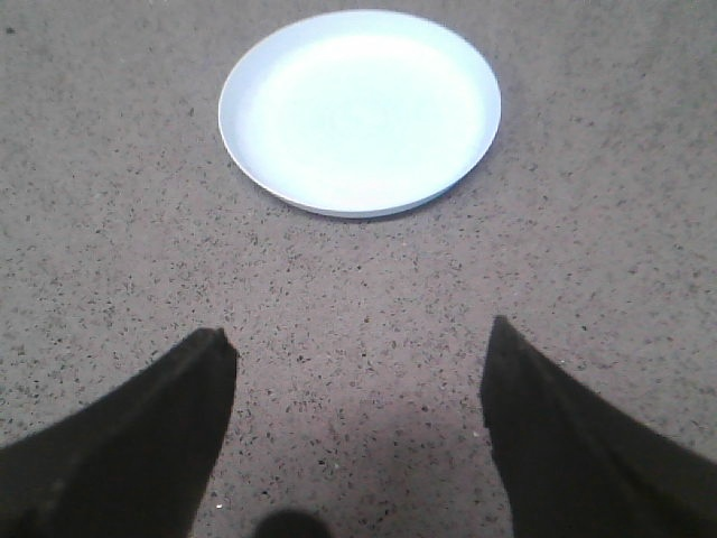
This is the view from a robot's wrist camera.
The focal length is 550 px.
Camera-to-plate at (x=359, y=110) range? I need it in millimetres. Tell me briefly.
Estimated at 383 millimetres.

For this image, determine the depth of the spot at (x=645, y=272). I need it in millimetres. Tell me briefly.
305 millimetres, roughly.

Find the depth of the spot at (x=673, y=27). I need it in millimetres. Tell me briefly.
414 millimetres, roughly.

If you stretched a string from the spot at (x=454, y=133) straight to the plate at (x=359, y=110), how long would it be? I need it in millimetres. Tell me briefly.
Best guess: 69 millimetres.

